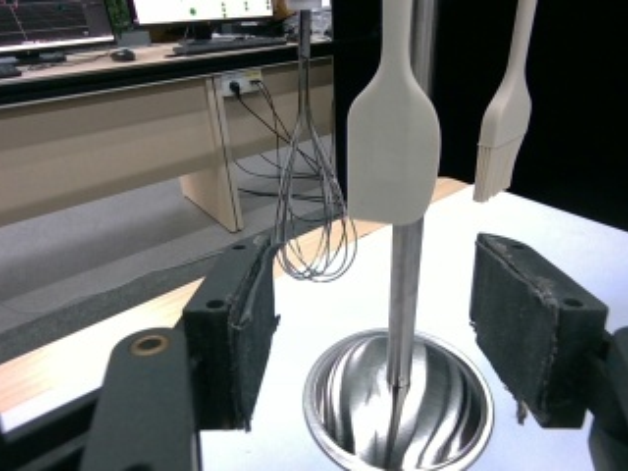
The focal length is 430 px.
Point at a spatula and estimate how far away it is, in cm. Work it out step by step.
Pixel: (393, 116)
Edges: (350, 111), (434, 111)
Size in the image = 434 - 350 = 84 px
True size ≈ 3.5 cm
Distance from the camera = focal length × true size / size in the image = 430 × 3.5 / 84 = 17.9 cm
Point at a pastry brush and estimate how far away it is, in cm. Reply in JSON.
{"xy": [505, 114], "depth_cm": 18.5}
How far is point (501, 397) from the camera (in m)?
0.338
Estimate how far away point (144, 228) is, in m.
2.005
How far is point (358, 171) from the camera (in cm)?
19.3
